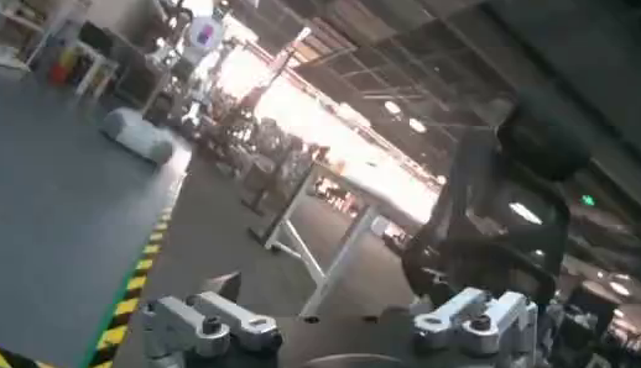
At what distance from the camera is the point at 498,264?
0.69 m

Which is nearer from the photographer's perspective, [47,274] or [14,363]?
[14,363]

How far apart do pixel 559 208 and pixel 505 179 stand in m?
0.22

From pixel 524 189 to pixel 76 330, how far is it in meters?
1.27

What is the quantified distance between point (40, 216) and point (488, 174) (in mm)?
1568

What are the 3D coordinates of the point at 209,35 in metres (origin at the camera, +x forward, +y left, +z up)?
(3.509, 0.956, 1.283)

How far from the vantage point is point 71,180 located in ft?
6.76

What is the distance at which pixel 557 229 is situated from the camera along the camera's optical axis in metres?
1.16

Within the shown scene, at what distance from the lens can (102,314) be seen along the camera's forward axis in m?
1.19

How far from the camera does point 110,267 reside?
148.2cm

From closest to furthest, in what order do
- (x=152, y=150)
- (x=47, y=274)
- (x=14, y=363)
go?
(x=14, y=363) < (x=47, y=274) < (x=152, y=150)

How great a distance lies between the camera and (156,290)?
1523mm

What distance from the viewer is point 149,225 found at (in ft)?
7.06

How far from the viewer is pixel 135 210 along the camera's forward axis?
223.3cm

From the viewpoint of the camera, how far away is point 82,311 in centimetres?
114.5

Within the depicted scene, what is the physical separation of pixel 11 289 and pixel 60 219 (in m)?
0.60

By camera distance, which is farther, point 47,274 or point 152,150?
point 152,150

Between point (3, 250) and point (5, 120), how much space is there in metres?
1.56

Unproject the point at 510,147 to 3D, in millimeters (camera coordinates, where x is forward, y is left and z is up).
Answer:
(1124, -520, 100)

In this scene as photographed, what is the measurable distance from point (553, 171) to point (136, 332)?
129.3cm

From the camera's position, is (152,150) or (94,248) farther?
(152,150)

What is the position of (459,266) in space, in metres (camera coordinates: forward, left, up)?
(0.756, -0.256, -0.151)

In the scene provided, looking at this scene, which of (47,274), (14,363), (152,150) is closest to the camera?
(14,363)
